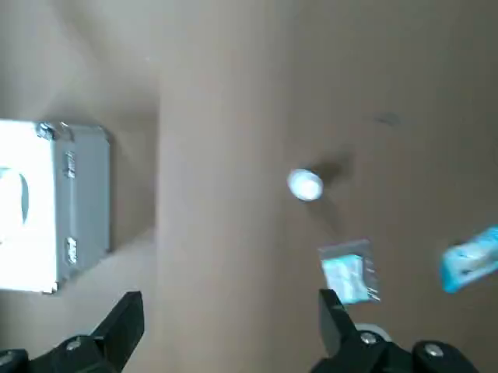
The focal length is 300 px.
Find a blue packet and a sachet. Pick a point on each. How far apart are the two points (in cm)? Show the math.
Blue packet: at (471, 259), depth ≈ 53.7 cm
Sachet: at (351, 276), depth ≈ 55.9 cm
Difference in the image plane ≈ 21.2 cm
Depth difference = 55.9 - 53.7 = 2.2 cm
Straight-line distance = √(difference in the image plane² + depth difference²) = √(21.2² + 2.2²) = 21.3 cm
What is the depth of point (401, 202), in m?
0.539
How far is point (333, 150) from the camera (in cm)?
53.3
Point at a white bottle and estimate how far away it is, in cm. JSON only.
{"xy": [305, 185], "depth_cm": 45.6}
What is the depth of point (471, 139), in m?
0.517
